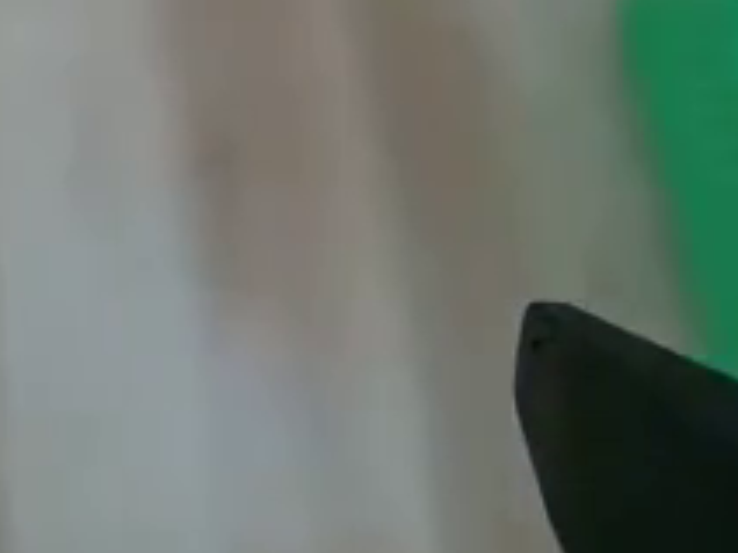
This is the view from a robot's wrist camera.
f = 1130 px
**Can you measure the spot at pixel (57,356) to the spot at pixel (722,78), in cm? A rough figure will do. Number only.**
15

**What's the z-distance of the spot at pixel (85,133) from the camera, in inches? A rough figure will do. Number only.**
10

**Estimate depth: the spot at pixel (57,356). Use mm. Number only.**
230

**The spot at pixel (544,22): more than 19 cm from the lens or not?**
Yes

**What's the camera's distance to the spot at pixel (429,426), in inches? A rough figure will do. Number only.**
10

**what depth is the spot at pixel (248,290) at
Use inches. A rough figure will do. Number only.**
10

